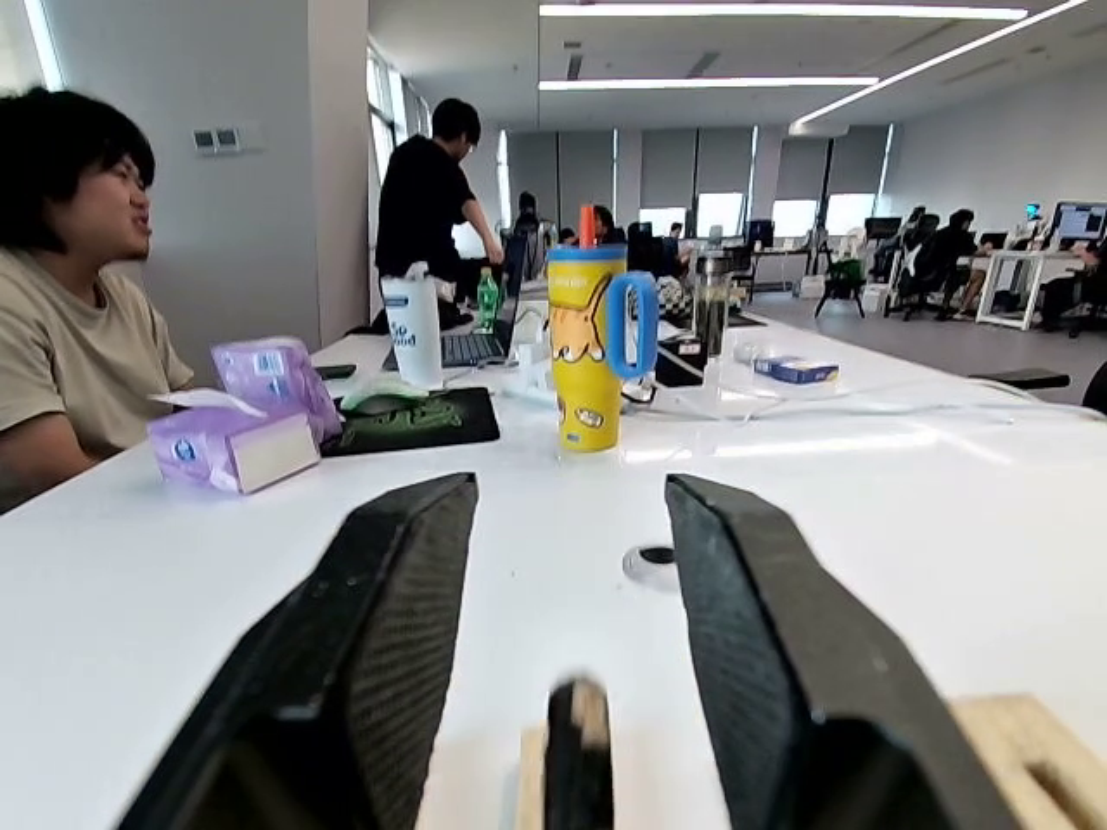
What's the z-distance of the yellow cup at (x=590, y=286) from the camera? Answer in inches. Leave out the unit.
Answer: 20.3
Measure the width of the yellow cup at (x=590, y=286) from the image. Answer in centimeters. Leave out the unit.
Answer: 11.1
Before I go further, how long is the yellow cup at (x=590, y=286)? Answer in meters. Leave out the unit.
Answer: 0.209
